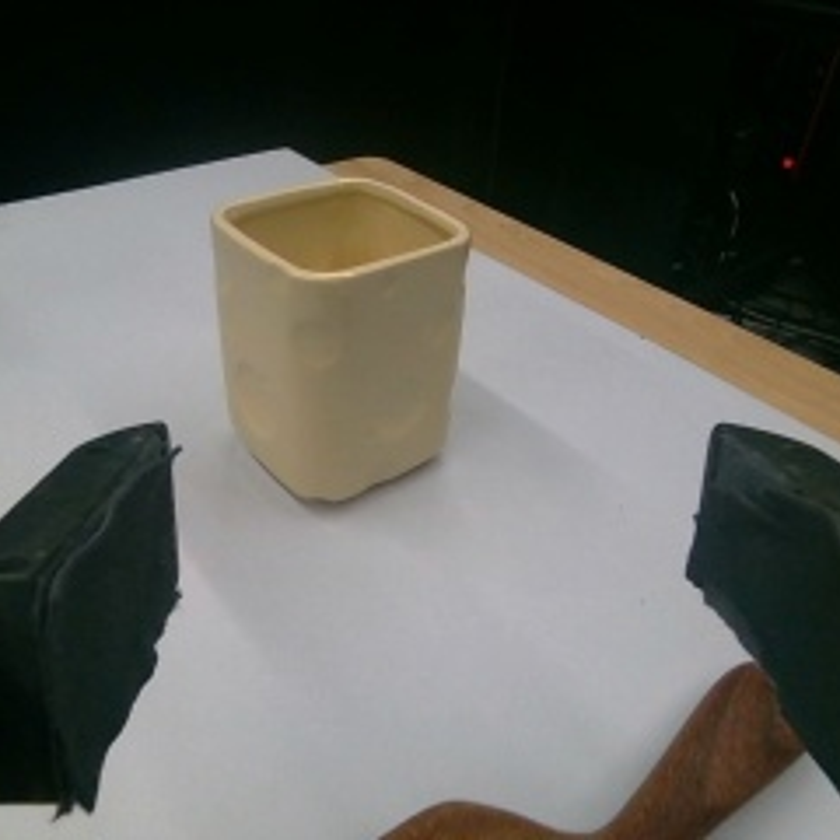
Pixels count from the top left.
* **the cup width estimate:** 0.098 m
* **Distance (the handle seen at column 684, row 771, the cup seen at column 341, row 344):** 0.170 m
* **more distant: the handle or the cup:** the cup
